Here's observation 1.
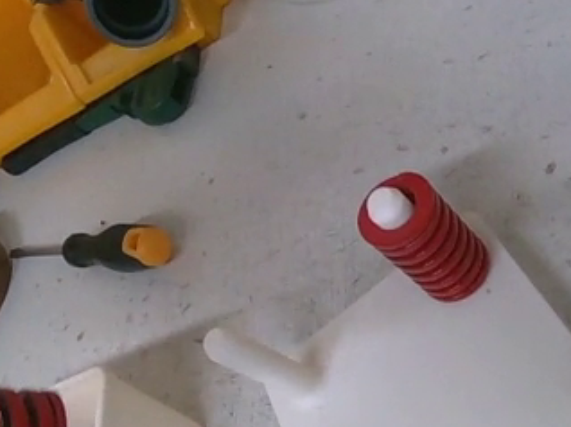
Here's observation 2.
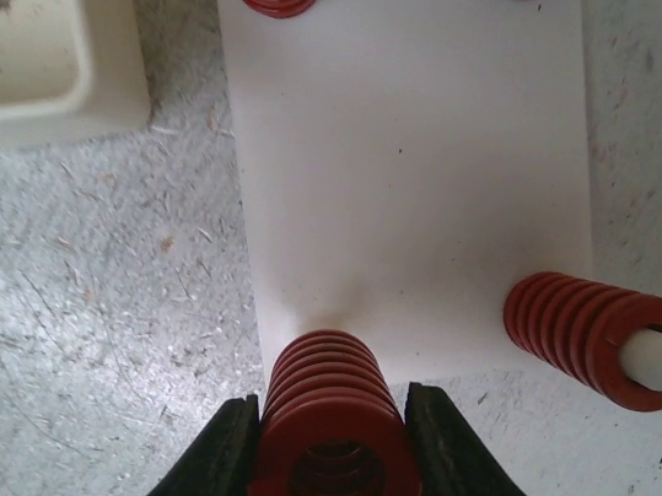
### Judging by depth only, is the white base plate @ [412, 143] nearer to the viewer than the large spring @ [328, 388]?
No.

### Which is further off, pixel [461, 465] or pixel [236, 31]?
Pixel [236, 31].

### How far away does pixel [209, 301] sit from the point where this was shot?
Approx. 0.173 metres.

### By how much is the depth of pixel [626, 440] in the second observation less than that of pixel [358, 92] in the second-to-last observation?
0.190 metres.

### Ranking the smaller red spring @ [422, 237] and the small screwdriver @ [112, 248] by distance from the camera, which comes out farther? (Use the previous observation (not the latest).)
The small screwdriver.

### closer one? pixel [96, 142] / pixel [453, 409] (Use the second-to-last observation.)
Pixel [453, 409].

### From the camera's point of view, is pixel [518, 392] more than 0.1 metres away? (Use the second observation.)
Yes.

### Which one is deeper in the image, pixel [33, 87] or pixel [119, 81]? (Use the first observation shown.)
Pixel [33, 87].

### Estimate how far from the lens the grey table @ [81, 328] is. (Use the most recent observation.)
Approx. 0.170 metres.

